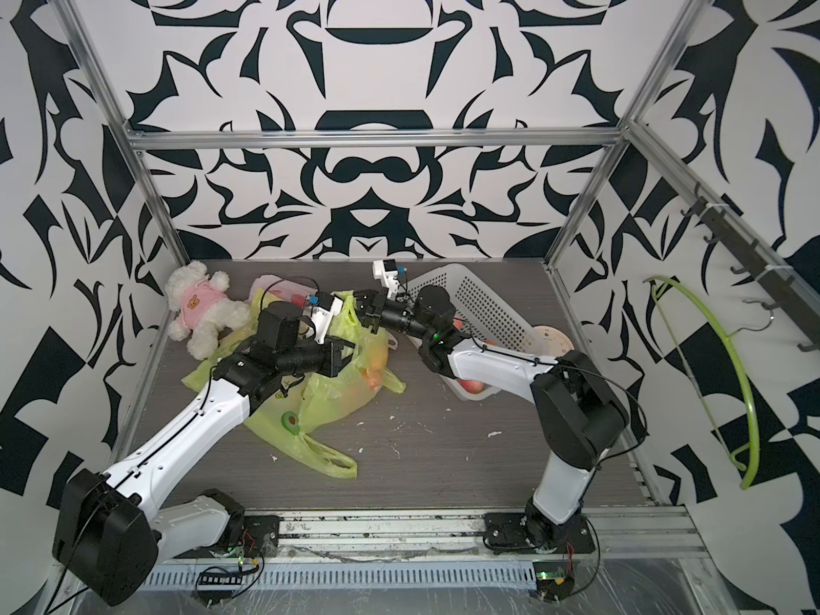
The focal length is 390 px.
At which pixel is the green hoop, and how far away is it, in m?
(680, 287), 0.742 m
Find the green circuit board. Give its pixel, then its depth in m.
(551, 577), 0.715 m
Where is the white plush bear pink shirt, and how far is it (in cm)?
(203, 303), 100.4 cm
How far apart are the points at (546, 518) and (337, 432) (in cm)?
43.5
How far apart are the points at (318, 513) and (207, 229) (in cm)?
83.9
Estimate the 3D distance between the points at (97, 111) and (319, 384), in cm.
78.6
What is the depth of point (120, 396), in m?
0.949
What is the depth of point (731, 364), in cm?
63.1
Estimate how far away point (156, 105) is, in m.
0.897
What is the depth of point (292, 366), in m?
0.640
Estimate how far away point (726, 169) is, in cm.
70.5
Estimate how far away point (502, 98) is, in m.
0.891
